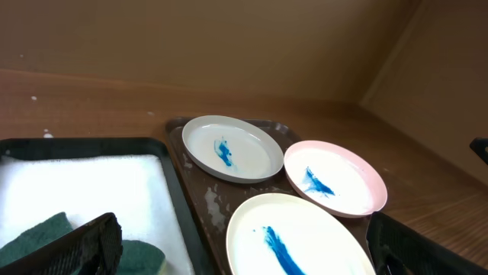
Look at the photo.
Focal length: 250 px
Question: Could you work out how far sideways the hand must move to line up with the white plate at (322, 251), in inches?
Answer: right: 3.9in

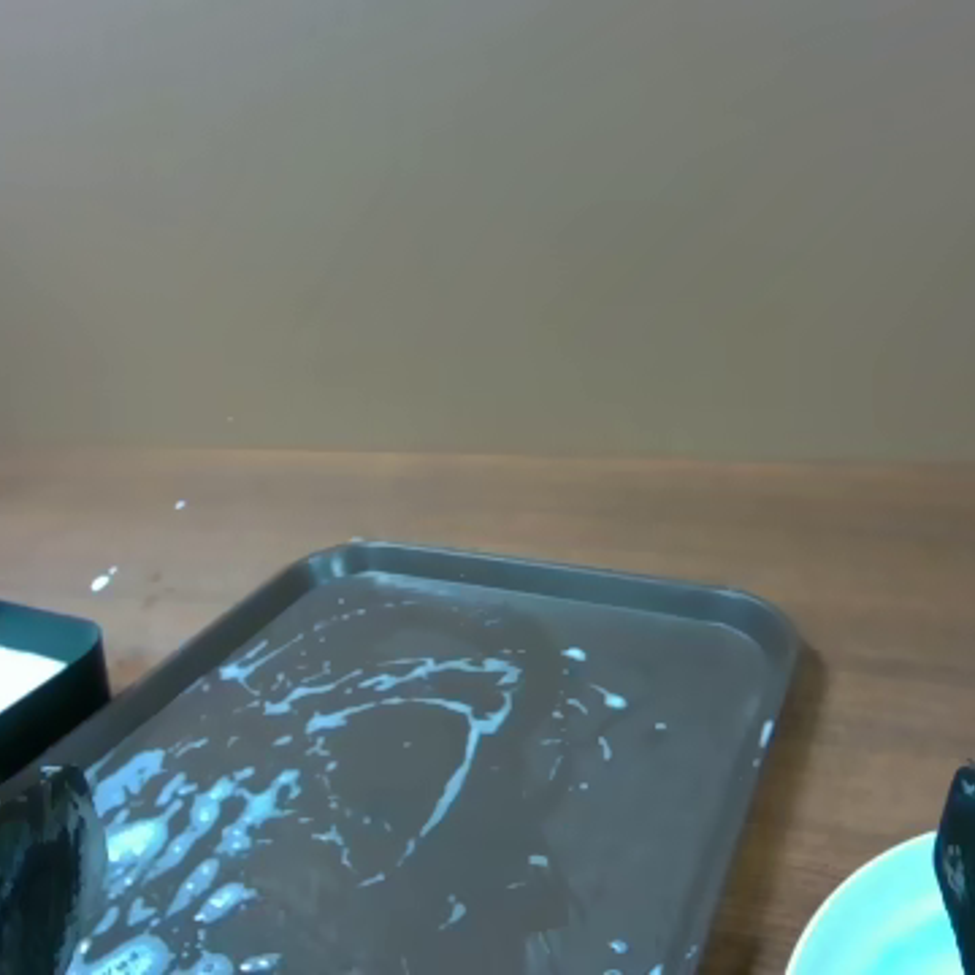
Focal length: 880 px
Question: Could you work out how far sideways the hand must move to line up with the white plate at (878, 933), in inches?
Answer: right: 4.2in

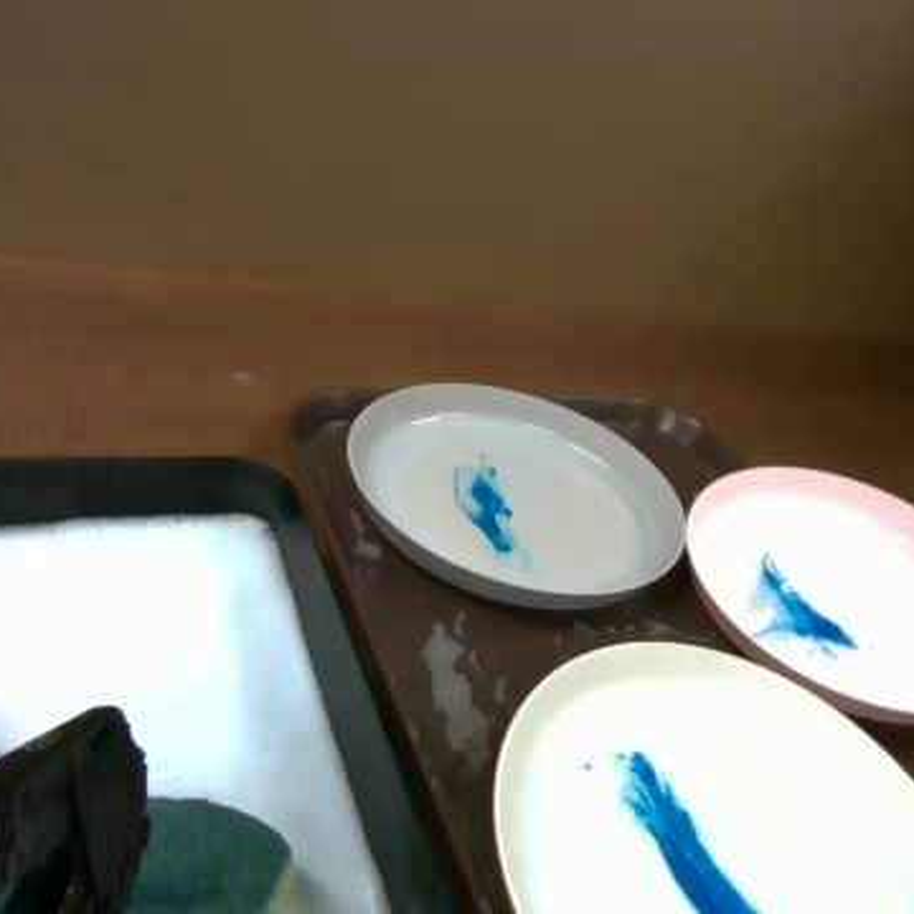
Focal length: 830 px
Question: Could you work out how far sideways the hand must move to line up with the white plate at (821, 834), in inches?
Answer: right: 4.0in

